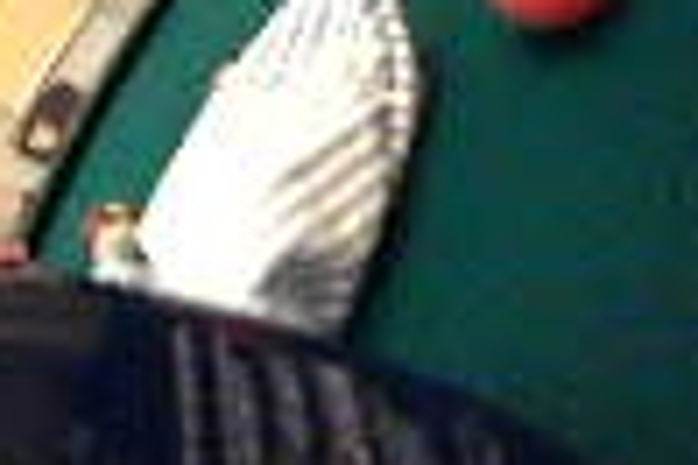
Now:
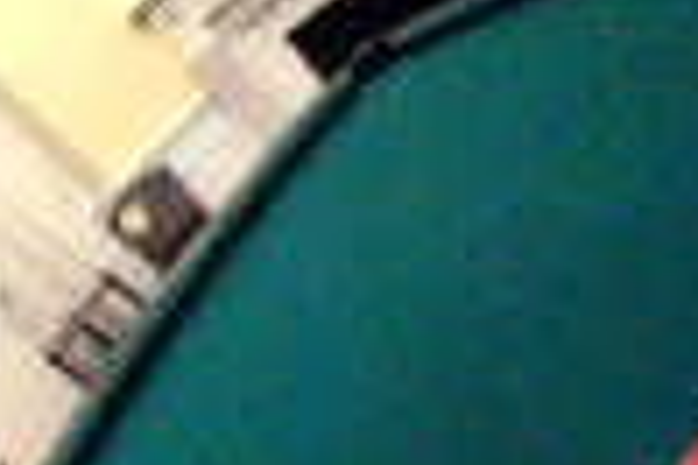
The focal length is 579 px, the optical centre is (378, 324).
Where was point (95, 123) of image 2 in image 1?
out of view
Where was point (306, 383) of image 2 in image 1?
[129, 171]
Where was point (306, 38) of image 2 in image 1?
out of view
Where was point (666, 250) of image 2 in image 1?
out of view
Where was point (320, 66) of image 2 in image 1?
out of view
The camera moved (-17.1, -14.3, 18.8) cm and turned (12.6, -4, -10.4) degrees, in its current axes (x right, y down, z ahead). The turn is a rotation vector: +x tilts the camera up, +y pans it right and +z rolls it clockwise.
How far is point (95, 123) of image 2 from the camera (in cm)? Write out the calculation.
In image 1: out of view, so can't triangulate
Estimated depth ≈ 253.9 cm
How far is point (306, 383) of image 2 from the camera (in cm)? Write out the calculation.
In image 1: (129, 171)
Lens distortion: too large to triangulate
Estimated depth ≈ 52.4 cm
